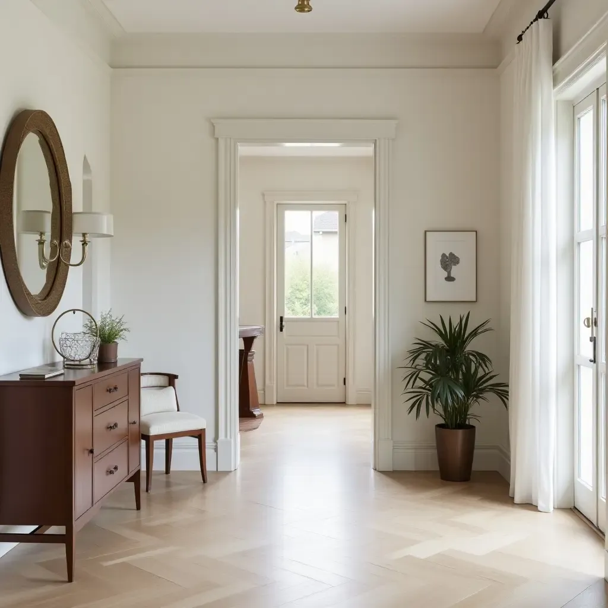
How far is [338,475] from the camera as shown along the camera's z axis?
488 centimetres

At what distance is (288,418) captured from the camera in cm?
721

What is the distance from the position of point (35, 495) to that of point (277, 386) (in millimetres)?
5256

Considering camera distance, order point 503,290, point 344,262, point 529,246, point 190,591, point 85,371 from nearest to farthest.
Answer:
point 190,591
point 85,371
point 529,246
point 503,290
point 344,262

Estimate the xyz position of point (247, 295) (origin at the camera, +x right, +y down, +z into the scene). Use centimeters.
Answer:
(-69, -10, 820)

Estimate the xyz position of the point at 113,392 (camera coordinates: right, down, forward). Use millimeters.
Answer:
(-1046, 485, 3703)

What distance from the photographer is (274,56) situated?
5.07 m

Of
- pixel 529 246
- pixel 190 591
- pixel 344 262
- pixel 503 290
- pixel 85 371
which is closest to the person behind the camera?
pixel 190 591

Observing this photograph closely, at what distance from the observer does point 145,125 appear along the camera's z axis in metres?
5.11

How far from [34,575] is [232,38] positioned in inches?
151

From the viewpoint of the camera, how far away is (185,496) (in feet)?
14.3

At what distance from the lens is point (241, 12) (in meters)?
4.65

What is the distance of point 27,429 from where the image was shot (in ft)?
10.1

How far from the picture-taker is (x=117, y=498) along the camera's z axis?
14.1ft

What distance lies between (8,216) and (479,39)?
362 cm

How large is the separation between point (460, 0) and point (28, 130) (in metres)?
2.90

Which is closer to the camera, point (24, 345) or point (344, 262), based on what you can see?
point (24, 345)

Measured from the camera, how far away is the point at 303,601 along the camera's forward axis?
2.80 metres

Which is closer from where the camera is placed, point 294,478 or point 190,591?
point 190,591

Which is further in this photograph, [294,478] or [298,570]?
[294,478]

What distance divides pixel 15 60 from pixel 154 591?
2.69 meters

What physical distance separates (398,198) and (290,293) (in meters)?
3.36

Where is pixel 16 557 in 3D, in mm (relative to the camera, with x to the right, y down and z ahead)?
(-1414, 1247, 3311)
